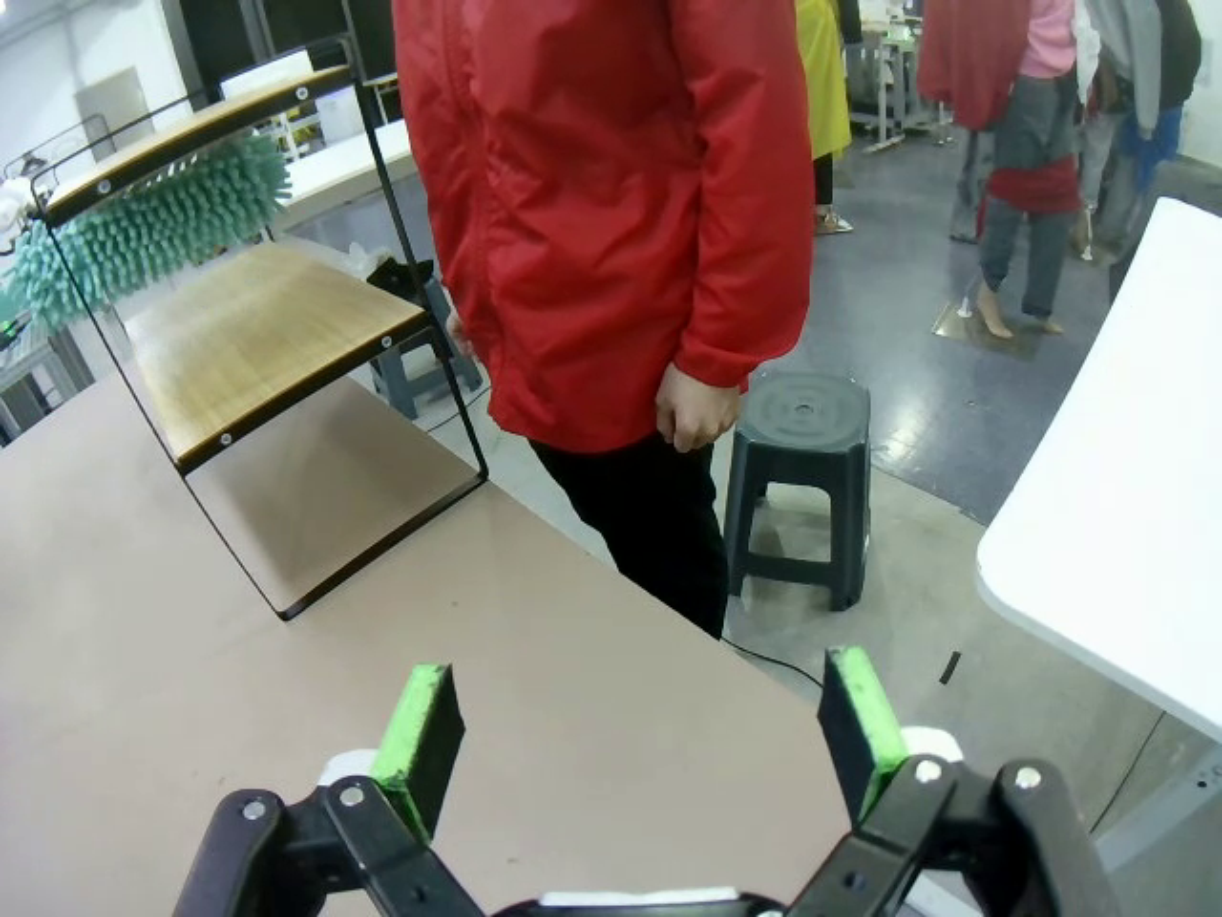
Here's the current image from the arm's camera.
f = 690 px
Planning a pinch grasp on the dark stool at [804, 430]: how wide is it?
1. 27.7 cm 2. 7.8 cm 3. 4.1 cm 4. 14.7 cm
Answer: 1
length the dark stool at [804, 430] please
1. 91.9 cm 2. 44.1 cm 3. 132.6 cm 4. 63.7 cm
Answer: 2
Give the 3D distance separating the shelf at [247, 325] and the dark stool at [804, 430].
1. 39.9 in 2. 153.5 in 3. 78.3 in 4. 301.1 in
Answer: 1
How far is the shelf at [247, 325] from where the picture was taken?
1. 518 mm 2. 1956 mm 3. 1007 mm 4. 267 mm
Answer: 1
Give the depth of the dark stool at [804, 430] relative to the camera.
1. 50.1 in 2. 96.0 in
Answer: 1
